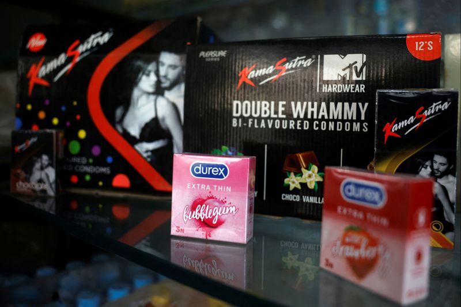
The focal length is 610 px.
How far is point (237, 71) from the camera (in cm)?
53.4
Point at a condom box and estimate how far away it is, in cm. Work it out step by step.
Pixel: (298, 106)
Opposite edges: (184, 139), (438, 65)
Size in pixels = sqrt((438 - 184)^2 + (139 - 65)^2) = 265 px
Actual size ≈ 22.3 cm
Depth = focal length * actual size / size in pixels = 610 * 22.3 / 265 = 51.3 cm
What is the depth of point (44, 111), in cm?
62.0
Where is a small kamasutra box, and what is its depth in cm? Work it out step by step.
Pixel: (422, 147)
Opposite edges: (404, 90), (452, 247)
Size in pixels = sqrt((452 - 404)^2 + (247 - 90)^2) = 164 px
Actual size ≈ 11.9 cm
Depth = focal length * actual size / size in pixels = 610 * 11.9 / 164 = 44.3 cm
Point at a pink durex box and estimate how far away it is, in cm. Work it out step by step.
Pixel: (378, 231)
Opposite edges: (348, 169), (411, 302)
Size in pixels = sqrt((411 - 348)^2 + (302 - 169)^2) = 147 px
Actual size ≈ 9.2 cm
Depth = focal length * actual size / size in pixels = 610 * 9.2 / 147 = 38.2 cm
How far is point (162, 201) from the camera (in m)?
0.588
